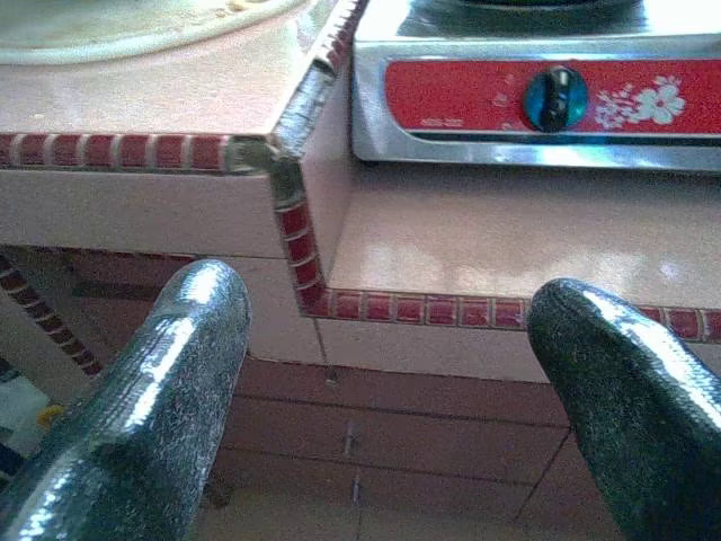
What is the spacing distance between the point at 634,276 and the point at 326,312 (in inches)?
7.44

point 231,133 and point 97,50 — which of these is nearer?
point 231,133

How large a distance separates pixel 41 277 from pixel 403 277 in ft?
1.015

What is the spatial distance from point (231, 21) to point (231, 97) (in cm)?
11.7

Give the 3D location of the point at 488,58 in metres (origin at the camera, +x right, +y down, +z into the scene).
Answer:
(0.081, -0.141, 0.307)

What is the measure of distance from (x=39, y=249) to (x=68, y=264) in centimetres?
11.7

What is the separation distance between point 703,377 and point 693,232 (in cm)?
29.5

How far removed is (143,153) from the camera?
0.710 ft

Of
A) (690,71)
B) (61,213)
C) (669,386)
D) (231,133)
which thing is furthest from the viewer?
(690,71)

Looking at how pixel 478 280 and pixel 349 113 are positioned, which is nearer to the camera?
pixel 478 280

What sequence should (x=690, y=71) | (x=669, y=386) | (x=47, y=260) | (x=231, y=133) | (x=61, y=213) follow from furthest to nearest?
(x=47, y=260)
(x=690, y=71)
(x=61, y=213)
(x=231, y=133)
(x=669, y=386)

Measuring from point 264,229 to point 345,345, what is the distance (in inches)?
4.19

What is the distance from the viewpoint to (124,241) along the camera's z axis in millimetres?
255

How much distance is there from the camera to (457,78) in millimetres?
312

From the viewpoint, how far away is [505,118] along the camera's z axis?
31.3 cm

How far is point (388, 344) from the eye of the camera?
296mm

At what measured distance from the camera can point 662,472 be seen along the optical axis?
0.207 feet

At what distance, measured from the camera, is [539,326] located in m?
0.097

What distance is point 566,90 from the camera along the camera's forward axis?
291mm

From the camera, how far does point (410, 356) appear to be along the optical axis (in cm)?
30.3

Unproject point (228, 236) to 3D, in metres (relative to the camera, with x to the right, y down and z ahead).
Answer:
(-0.073, -0.017, 0.242)

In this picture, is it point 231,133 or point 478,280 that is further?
point 478,280

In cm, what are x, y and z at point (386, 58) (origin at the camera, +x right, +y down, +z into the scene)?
(1.4, -14.6, 31.9)
